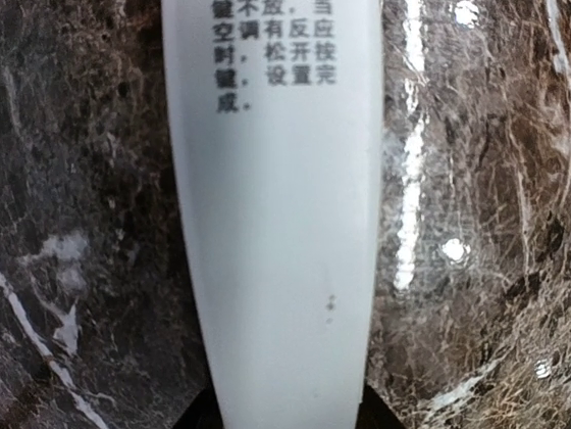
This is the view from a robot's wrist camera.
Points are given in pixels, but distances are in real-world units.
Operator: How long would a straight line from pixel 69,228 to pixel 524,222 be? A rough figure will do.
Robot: Just about 12 centimeters.
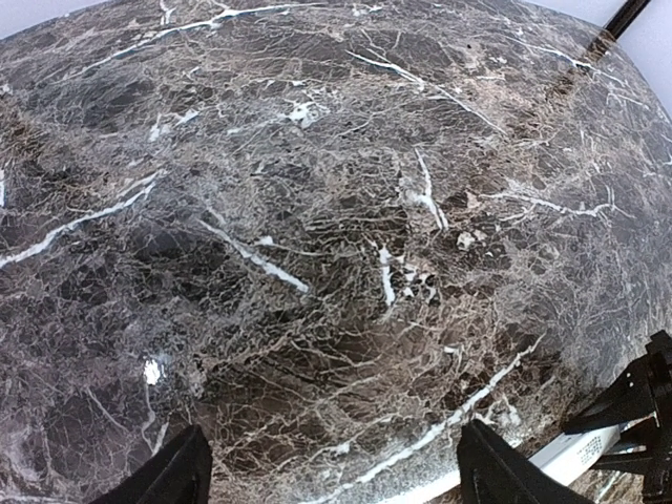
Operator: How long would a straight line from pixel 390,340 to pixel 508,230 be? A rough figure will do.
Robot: Just about 14 centimeters.
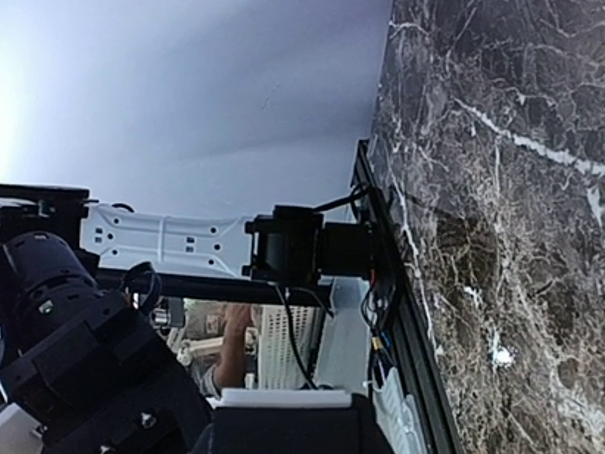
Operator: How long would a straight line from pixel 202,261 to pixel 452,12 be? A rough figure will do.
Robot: Just about 35 centimeters.
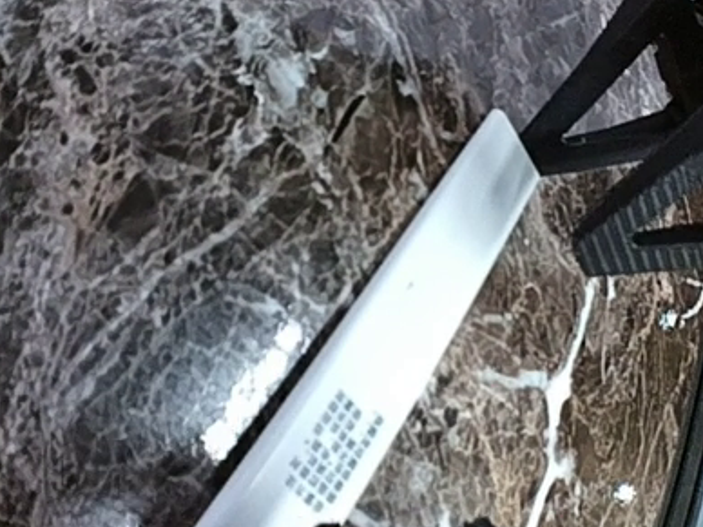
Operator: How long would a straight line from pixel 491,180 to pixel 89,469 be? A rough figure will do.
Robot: Just about 13 centimeters.
